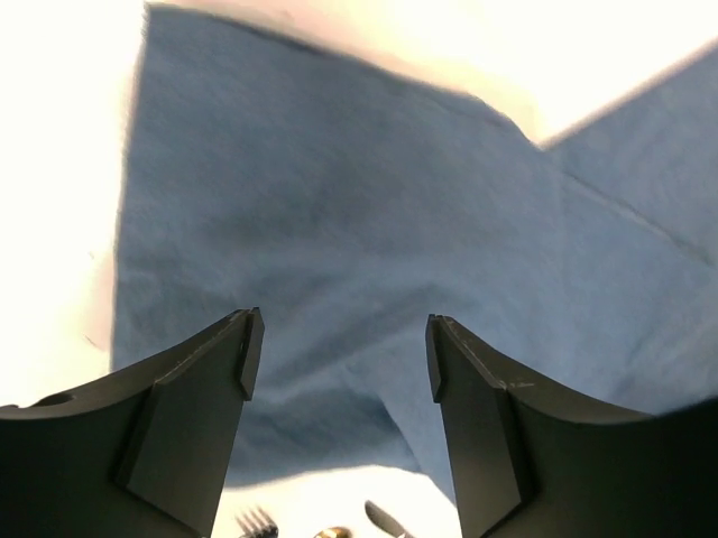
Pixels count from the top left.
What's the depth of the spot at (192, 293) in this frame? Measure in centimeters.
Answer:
24.4
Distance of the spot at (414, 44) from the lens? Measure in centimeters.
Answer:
21.0
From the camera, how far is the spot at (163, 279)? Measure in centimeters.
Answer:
23.4
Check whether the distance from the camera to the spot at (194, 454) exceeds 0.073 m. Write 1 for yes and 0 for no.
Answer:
1
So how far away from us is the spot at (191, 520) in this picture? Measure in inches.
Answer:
3.9
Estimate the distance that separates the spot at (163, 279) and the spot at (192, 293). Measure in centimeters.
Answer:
1.7
